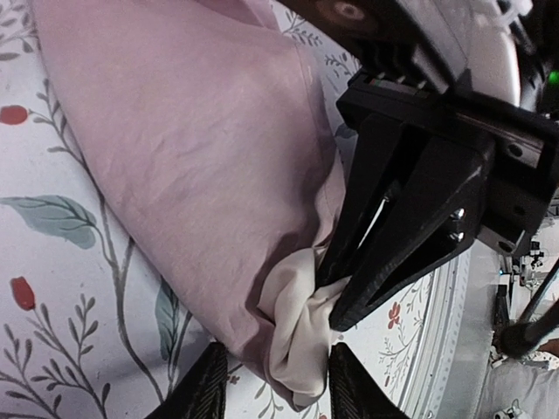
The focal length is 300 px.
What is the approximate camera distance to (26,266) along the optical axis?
5.9 cm

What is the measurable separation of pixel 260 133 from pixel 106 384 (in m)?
0.10

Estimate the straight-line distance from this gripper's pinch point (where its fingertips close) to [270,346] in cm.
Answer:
0.4

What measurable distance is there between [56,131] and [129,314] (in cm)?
5.8

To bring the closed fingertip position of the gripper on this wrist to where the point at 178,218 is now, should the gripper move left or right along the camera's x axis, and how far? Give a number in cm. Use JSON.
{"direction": "left", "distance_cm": 3.1}

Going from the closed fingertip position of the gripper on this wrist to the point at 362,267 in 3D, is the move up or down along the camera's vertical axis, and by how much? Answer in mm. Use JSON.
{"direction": "up", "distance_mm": 30}

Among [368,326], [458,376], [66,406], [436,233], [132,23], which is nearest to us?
[66,406]

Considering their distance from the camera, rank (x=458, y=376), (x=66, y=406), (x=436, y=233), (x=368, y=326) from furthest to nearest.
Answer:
(x=458, y=376) → (x=368, y=326) → (x=436, y=233) → (x=66, y=406)

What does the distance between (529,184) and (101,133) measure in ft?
0.46

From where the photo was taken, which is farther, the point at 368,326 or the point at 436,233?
the point at 368,326

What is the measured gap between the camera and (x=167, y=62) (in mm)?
90

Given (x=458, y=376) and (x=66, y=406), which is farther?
(x=458, y=376)

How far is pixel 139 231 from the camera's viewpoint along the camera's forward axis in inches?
3.19

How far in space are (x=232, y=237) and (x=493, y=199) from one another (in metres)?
0.10

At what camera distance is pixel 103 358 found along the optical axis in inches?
2.75

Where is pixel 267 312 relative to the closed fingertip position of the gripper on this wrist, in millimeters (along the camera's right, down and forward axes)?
(-4, -14, 7)

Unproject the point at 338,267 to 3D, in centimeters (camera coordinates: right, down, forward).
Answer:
(2.3, 2.3, 10.8)

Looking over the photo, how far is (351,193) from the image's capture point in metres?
0.11

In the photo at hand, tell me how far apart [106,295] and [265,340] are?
0.182 feet

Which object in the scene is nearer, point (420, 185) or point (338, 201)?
point (420, 185)

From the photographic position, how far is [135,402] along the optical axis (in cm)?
7.3

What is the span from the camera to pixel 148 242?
8.3 cm

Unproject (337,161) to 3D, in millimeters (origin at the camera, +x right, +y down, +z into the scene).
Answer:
(27, -20, 132)

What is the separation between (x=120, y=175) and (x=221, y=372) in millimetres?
70

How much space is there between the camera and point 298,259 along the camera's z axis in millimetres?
105

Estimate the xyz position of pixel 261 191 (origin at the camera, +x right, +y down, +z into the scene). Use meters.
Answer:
(-0.006, -0.005, 0.108)

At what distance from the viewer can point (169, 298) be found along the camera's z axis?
0.09m
